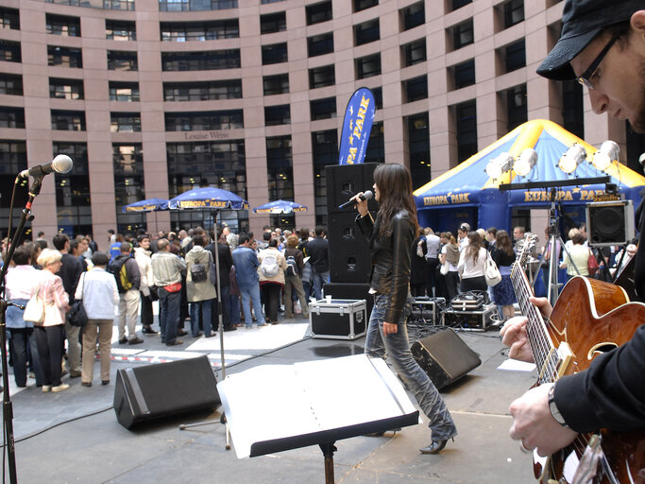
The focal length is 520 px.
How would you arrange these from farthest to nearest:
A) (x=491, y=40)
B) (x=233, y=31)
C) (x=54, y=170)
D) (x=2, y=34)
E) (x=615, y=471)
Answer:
(x=233, y=31), (x=2, y=34), (x=491, y=40), (x=54, y=170), (x=615, y=471)

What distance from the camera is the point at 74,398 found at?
286 inches

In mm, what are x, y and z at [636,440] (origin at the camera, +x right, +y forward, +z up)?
(672, 1082, -424)

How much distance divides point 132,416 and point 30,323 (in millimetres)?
3354

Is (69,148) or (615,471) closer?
(615,471)

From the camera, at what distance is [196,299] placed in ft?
35.8

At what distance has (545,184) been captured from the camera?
772 cm

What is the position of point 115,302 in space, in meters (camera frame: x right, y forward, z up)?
(-3.14, 8.08, -0.93)

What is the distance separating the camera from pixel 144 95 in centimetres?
3811

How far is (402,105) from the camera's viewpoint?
3207cm

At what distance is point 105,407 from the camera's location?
21.5 ft

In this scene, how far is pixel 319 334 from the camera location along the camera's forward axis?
1002 cm

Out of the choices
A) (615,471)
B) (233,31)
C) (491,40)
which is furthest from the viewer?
(233,31)

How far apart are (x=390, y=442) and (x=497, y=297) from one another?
261 inches

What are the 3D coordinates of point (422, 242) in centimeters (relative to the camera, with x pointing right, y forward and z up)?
(250, 1287, -1)

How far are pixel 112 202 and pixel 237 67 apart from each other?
13902 millimetres

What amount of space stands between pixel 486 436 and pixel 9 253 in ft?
13.9

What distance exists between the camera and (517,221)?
26.5 m

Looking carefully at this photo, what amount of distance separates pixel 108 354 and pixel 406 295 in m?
5.31

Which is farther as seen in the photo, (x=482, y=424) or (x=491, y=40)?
(x=491, y=40)

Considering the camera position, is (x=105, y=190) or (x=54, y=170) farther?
(x=105, y=190)

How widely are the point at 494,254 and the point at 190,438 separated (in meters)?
7.79

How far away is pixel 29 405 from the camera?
23.3 ft
